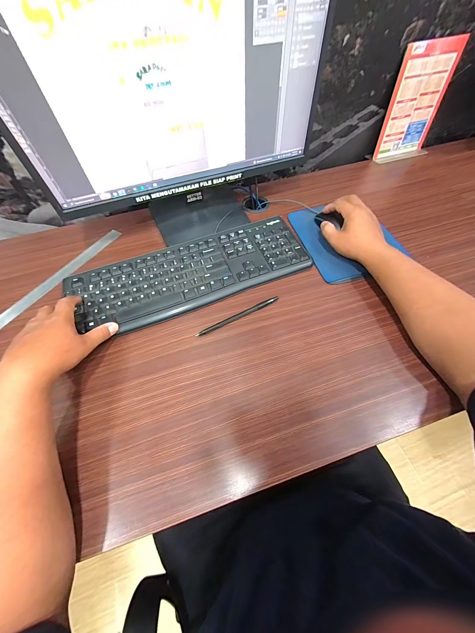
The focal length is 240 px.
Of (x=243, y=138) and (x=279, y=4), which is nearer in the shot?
(x=279, y=4)

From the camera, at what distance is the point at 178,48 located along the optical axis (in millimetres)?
326

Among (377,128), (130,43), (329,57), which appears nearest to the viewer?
(130,43)

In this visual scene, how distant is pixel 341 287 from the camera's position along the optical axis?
426 millimetres

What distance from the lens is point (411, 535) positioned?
219 mm

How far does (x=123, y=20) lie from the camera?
294 mm

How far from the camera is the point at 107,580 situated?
78.2 cm

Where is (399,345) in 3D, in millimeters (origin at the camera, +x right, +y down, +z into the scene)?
(247, 45, 366)

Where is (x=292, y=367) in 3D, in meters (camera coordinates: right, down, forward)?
(0.080, 0.075, 0.355)

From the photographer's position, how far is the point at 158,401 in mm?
334

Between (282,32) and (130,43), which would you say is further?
(282,32)

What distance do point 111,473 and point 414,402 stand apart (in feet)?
1.302

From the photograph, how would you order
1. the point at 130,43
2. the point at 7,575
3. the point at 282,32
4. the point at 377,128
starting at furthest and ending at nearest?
the point at 377,128 → the point at 282,32 → the point at 130,43 → the point at 7,575

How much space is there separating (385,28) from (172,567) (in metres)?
1.076

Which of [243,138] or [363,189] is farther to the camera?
[363,189]

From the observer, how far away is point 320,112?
1.818 ft

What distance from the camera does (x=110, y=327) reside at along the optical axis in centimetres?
37.2

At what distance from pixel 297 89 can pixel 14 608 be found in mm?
722

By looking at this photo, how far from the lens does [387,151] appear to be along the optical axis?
0.653 m

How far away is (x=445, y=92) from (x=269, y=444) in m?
0.891

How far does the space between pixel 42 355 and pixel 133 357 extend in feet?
0.383

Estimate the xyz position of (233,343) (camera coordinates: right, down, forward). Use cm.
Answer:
(-0.7, 4.2, 37.4)

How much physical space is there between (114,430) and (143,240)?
1.213ft
